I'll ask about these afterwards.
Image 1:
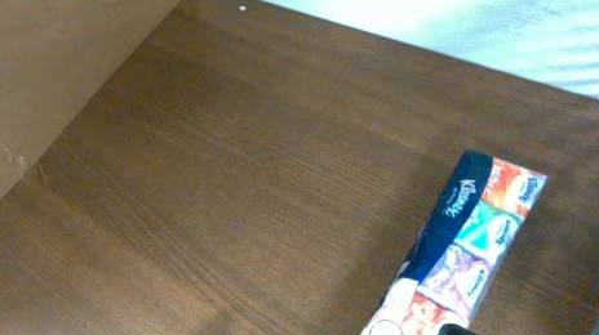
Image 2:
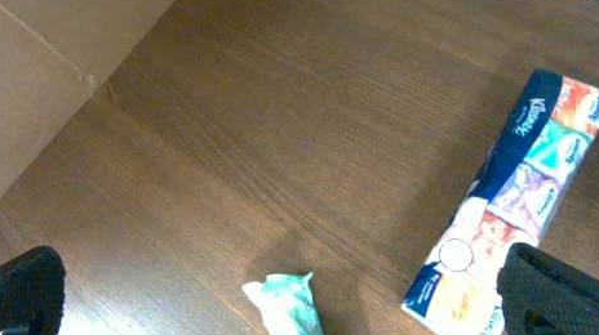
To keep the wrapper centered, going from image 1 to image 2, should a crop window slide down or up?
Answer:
up
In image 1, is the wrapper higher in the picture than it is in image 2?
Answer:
no
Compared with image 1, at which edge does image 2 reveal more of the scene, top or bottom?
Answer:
bottom
